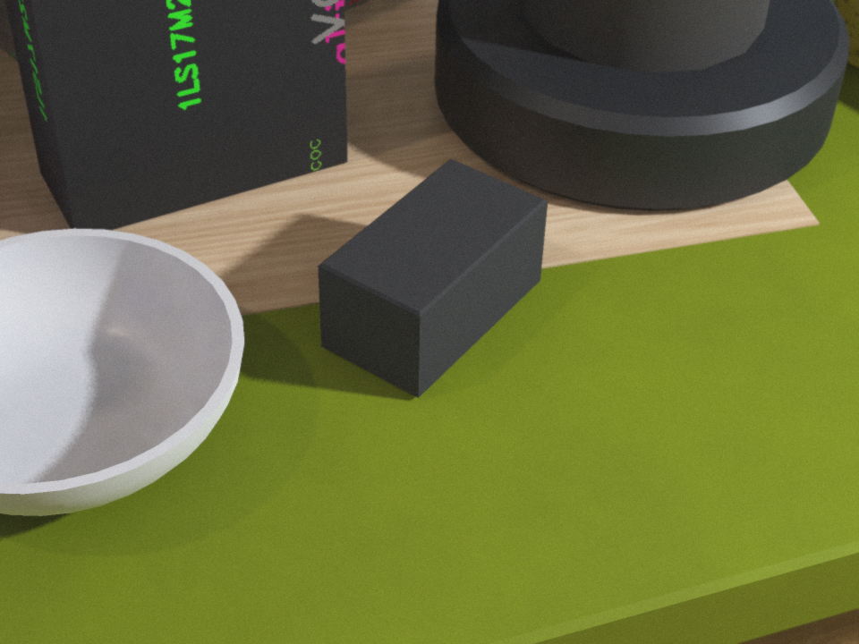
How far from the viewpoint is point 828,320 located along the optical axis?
16.07 inches

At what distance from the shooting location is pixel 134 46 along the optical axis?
395mm

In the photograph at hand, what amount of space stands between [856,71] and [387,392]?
233mm

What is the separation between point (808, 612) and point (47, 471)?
19.4 cm

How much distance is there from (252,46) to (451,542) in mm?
161

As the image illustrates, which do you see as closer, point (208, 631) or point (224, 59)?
point (208, 631)

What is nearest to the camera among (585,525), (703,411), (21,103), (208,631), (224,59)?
(208,631)

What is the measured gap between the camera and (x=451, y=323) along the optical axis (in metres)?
0.38

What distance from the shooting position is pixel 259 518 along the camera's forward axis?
1.148 feet

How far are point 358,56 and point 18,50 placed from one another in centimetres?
13.2

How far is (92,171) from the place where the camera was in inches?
16.29

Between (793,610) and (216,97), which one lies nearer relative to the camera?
(793,610)

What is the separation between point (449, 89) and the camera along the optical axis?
46.0 centimetres

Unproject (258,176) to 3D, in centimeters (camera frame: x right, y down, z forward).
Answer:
(-5.4, -4.5, 44.4)

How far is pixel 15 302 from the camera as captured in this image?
385 mm

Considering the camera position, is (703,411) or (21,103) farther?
(21,103)

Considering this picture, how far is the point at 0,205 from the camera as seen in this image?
0.44 metres

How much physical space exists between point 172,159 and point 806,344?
0.633 feet

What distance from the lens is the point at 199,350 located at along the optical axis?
0.37m

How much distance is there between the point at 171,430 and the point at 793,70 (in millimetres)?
222

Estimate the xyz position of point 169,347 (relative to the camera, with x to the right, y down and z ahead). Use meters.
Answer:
(-0.070, 0.007, 0.381)

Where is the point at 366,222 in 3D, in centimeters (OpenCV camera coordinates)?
(-1.9, -3.1, 43.7)

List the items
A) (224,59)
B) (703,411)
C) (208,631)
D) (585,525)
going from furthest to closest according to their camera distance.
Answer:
(224,59) → (703,411) → (585,525) → (208,631)
